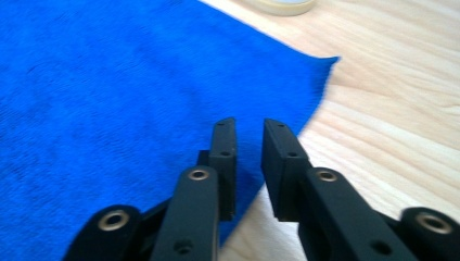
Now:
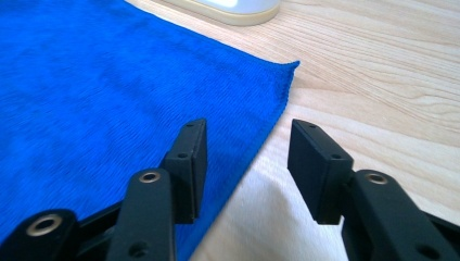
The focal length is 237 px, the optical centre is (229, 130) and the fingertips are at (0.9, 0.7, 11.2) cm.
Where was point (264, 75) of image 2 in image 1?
[301, 68]
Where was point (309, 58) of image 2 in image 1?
[344, 55]
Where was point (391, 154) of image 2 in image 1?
[421, 159]
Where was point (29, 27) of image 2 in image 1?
out of view
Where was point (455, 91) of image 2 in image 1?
out of view
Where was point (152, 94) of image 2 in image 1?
[189, 74]
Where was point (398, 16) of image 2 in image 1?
[433, 23]
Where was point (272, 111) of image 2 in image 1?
[307, 104]
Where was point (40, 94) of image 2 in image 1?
[76, 62]
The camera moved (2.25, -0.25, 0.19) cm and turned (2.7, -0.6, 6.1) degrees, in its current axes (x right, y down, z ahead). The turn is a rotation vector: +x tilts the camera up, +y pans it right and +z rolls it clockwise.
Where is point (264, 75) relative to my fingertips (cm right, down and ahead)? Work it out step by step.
Same point in image 1: (301, 68)
Lens distortion: small
Without the rotation = (301, 68) rotated by (-2.7, 0.6, -6.1) degrees = (296, 72)
Disparity in x = 296 − 264 = 32 px
Pixels from centre = 296 − 229 = 67 px
Depth = (focal length × move right − pixels from centre × move ahead) ÷ disparity = (237 × 2.25 − 67 × 0.19) ÷ 32 = (533.25 − 12.73) ÷ 32 = 520.52 ÷ 32 = 16.3 cm
Right of the camera = (x − centre x) × depth ÷ focal length = (264 − 229) × 16.3 ÷ 237 = 2.4 cm
Down from the camera = (y − centre y) × depth ÷ focal length = (75 − 130) × 16.3 ÷ 237 = -3.8 cm
Offset = (right, down, depth) − fingertips = (2.4, -3.8, 16.3) − (0.9, 0.7, 11.2) = (1.5, -4.5, 5.1) cm
Would the fingertips close on that exact spot? no
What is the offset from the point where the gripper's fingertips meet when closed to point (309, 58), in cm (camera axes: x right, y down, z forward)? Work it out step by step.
Same point in image 1: (344, 55)
Lens distortion: small
Without the rotation = (344, 55) rotated by (-2.7, 0.6, -6.1) degrees = (337, 55)
Disparity in x = 337 − 309 = 28 px
Pixels from centre = 337 − 229 = 108 px
Depth = (focal length × move right − pixels from centre × move ahead) ÷ disparity = (237 × 2.25 − 108 × 0.19) ÷ 28 = (533.25 − 20.52) ÷ 28 = 512.73 ÷ 28 = 18.3 cm
Right of the camera = (x − centre x) × depth ÷ focal length = (309 − 229) × 18.3 ÷ 237 = 6.2 cm
Down from the camera = (y − centre y) × depth ÷ focal length = (58 − 130) × 18.3 ÷ 237 = -5.6 cm
Offset = (right, down, depth) − fingertips = (6.2, -5.6, 18.3) − (0.9, 0.7, 11.2) = (5.3, -6.3, 7.1) cm
Would the fingertips close on that exact spot? no
